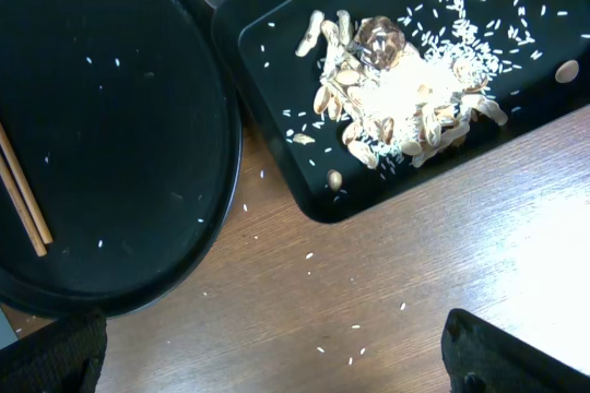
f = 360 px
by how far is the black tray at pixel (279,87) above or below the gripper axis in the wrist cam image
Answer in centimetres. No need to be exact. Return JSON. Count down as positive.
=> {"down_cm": -3}
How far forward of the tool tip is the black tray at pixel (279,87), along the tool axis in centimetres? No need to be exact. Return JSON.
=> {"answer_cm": 24}
